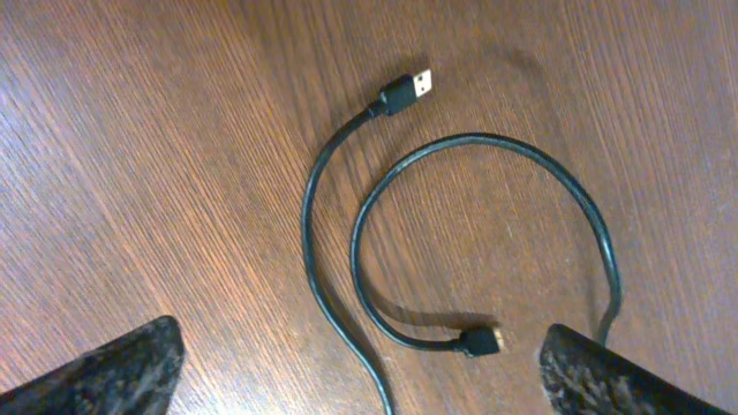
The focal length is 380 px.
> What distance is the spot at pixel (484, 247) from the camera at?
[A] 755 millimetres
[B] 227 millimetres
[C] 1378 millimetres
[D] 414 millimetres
[B]
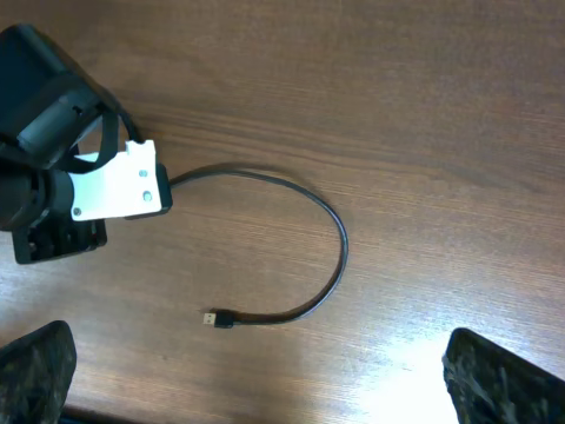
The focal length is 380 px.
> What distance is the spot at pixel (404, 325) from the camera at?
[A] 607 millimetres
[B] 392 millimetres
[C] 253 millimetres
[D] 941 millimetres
[B]
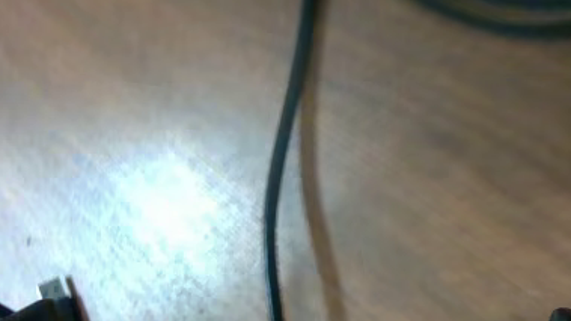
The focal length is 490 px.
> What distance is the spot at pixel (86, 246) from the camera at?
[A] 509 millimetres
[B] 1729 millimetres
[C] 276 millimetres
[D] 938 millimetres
[C]
